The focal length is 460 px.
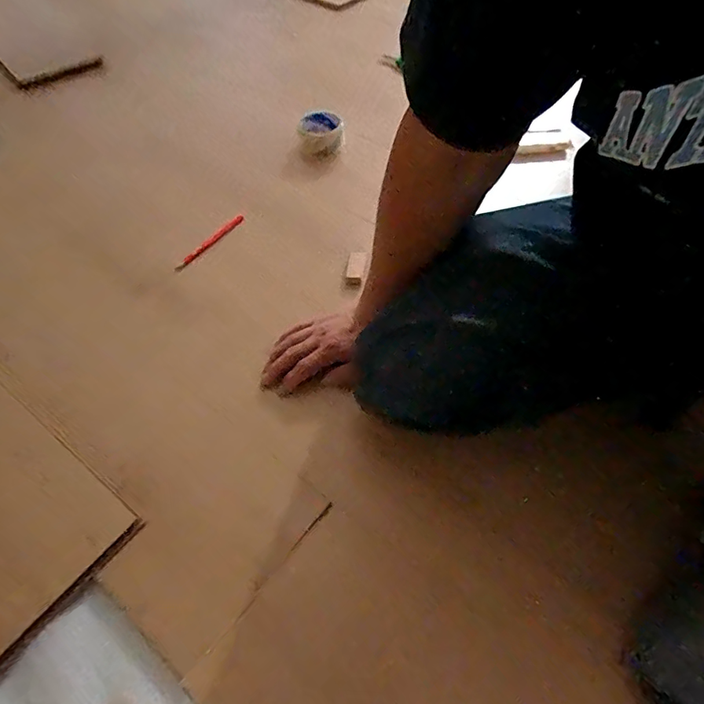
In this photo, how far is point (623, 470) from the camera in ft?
1.39

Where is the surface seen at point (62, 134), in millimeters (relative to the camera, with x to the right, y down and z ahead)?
(-305, -230, 484)

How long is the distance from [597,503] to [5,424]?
0.61m

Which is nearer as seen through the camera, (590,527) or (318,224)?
(590,527)

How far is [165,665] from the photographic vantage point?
452 millimetres

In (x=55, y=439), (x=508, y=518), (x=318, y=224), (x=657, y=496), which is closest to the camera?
(x=657, y=496)

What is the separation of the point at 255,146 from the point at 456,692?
0.84 m

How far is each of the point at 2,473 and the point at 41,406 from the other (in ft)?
0.29

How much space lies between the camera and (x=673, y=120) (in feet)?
0.77

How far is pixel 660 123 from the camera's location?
0.781 feet

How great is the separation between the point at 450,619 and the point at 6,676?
422 millimetres

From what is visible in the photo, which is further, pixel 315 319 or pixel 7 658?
pixel 315 319

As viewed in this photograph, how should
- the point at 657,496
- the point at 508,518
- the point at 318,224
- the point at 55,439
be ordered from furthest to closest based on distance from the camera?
the point at 318,224 → the point at 55,439 → the point at 508,518 → the point at 657,496

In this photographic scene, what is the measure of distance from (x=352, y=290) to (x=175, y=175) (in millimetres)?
313

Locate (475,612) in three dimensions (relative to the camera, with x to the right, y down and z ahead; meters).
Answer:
(0.121, 0.256, 0.453)

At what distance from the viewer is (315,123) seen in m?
0.89

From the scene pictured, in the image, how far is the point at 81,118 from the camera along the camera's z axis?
49.6 centimetres

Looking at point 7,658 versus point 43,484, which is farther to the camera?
point 43,484

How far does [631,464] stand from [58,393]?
1.959 ft

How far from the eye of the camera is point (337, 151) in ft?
3.02

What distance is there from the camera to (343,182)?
0.94 m

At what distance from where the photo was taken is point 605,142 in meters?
0.28

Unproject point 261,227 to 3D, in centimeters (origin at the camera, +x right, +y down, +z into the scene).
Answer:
(-16.4, -22.6, 83.1)
